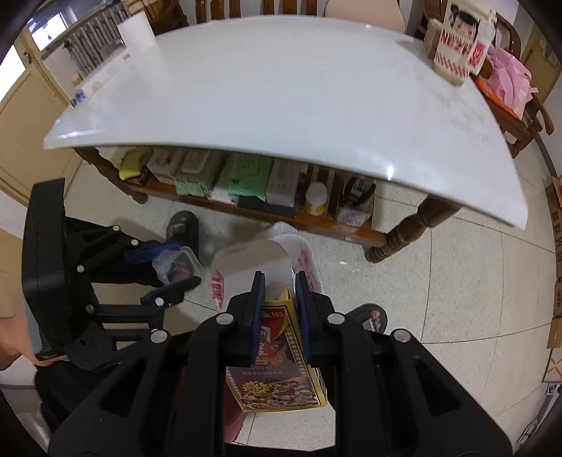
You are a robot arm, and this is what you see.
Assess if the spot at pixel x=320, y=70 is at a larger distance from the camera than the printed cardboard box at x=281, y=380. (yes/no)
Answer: yes
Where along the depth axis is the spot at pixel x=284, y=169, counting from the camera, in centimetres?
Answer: 50.1
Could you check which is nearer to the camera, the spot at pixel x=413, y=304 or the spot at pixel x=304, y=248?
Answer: spot at pixel x=304, y=248
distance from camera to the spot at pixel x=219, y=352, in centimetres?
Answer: 6.1
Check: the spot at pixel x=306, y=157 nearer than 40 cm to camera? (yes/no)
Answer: yes
